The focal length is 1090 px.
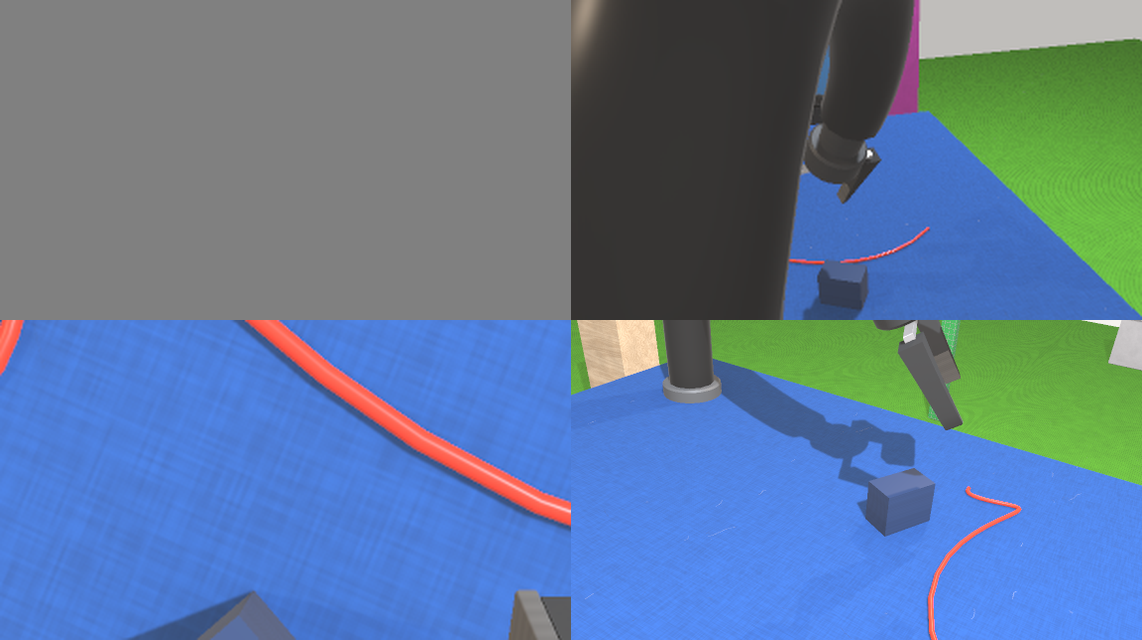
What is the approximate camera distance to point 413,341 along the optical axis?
0.828 ft

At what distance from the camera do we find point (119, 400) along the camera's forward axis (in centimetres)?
25.4

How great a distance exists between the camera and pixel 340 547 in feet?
0.829

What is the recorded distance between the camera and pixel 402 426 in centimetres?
24.7

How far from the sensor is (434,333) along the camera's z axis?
252 mm

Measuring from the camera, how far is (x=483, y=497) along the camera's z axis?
9.91 inches

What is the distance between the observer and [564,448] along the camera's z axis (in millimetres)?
251
